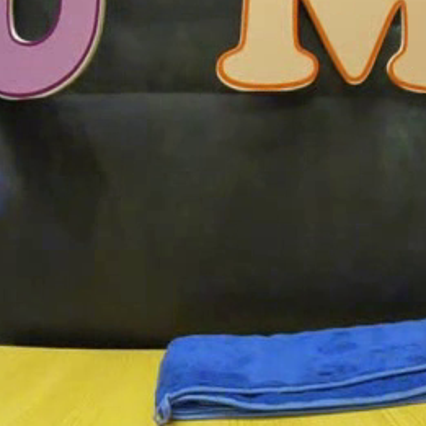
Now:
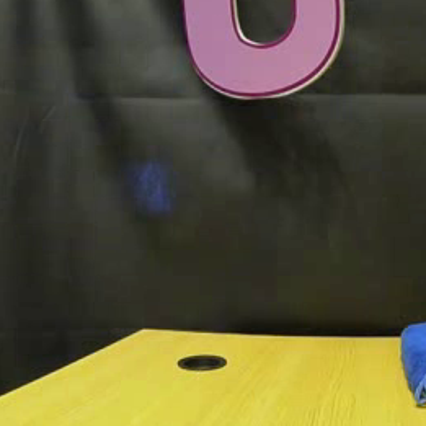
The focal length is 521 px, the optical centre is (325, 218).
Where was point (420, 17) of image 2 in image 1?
[196, 11]
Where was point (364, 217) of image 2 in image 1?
[127, 223]
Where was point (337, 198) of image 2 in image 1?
[98, 203]
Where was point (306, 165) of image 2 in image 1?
[68, 168]
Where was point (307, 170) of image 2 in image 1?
[69, 174]
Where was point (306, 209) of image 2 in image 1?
[68, 215]
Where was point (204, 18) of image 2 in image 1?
out of view
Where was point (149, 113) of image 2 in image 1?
out of view
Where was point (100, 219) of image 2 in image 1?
out of view
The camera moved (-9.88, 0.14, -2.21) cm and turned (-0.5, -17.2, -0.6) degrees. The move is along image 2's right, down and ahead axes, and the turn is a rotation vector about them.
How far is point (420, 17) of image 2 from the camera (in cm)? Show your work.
Match in image 1: (196, 11)
Lens distortion: too large to triangulate
Estimated depth ~ 60.6 cm
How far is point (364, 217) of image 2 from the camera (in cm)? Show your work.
Match in image 1: (127, 223)
Lens distortion: too large to triangulate
Estimated depth ~ 64.3 cm
